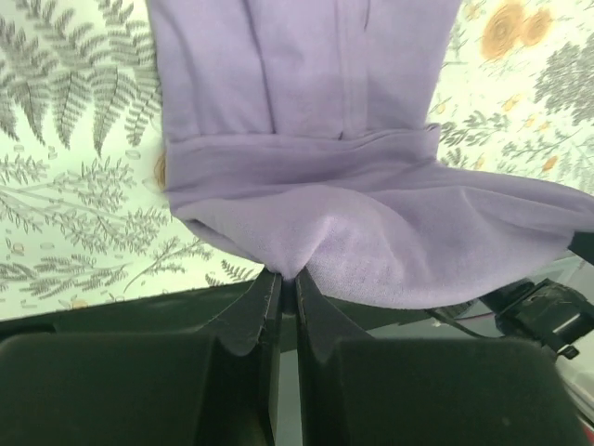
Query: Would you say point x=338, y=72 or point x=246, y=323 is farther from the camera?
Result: point x=338, y=72
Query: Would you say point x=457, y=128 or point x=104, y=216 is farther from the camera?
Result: point x=457, y=128
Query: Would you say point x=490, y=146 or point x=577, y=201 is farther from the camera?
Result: point x=490, y=146
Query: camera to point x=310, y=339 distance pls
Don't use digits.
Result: seven centimetres
